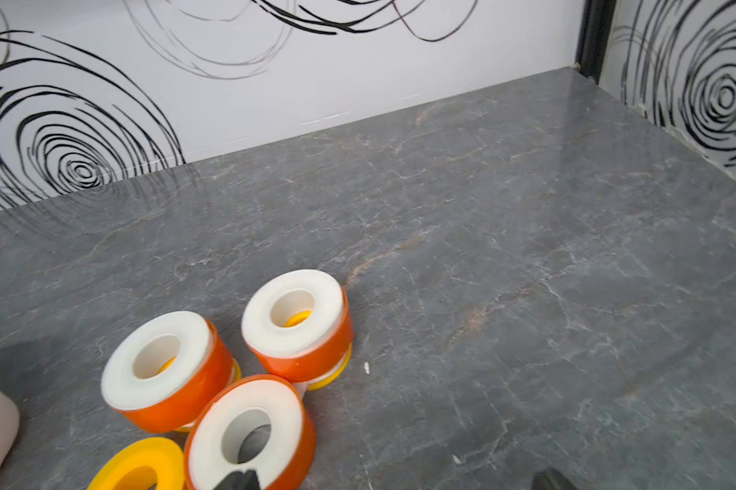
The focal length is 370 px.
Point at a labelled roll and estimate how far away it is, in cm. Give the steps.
Pixel: (257, 401)
Edge pixels: (194, 429), (314, 451)
Apparent size = √((314 - 194)² + (451 - 429)²) = 122 px
True size ≈ 7.5 cm
Depth = focal length · true size / apparent size = 370 · 7.5 / 122 = 22.7 cm
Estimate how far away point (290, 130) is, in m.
0.544
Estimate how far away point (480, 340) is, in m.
0.257
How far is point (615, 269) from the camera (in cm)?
27.8
